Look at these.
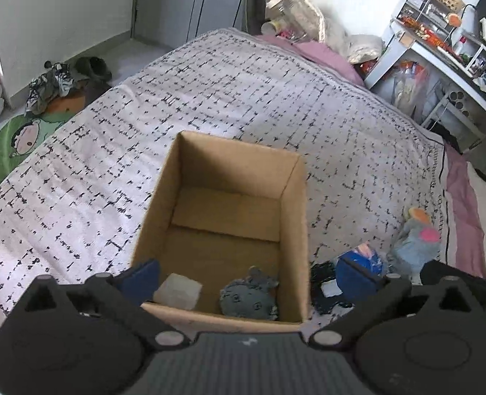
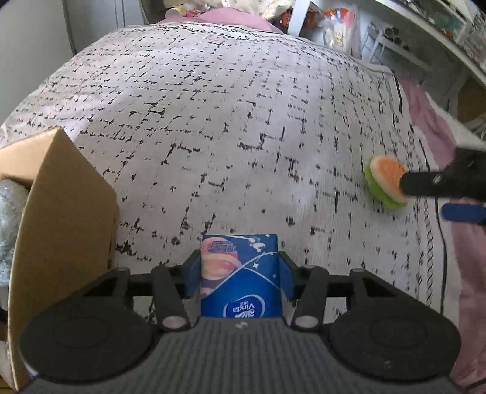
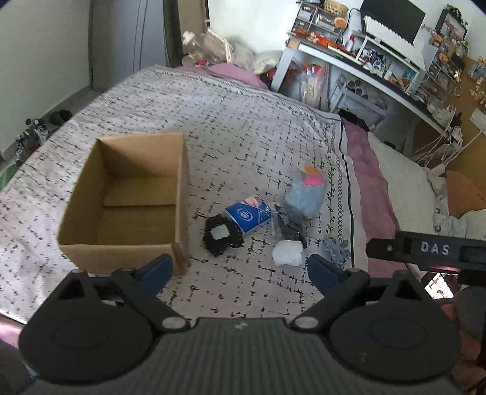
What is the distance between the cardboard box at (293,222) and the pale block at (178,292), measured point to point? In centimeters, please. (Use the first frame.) 14.5 cm
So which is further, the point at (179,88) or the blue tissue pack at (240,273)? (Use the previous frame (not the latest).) the point at (179,88)
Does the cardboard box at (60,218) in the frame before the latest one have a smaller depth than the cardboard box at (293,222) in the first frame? yep
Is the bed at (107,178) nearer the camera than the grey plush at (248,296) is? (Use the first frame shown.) nope
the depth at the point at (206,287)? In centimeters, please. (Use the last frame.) 28.7 cm
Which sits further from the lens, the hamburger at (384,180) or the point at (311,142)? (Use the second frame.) the point at (311,142)
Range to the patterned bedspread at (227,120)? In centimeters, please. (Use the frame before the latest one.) 23.0 cm
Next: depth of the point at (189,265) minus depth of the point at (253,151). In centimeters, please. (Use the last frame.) -18.6 cm
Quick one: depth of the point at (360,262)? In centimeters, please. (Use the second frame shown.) 16.8 cm
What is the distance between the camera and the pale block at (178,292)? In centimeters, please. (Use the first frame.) 26.0 cm
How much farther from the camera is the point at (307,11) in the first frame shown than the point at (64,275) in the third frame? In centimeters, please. 50.0 cm
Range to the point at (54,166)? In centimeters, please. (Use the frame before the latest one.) 8.5 cm
